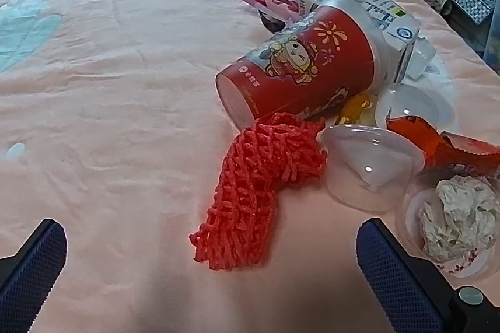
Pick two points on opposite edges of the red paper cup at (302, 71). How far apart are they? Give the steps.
Actual size ≈ 6.6 cm
Edge pixels: (276, 34), (327, 108)
Size in pixels = √((327 − 276)² + (108 − 34)²) = 90 px
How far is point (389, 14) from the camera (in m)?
0.28
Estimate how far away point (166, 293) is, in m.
0.19
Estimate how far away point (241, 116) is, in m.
0.26
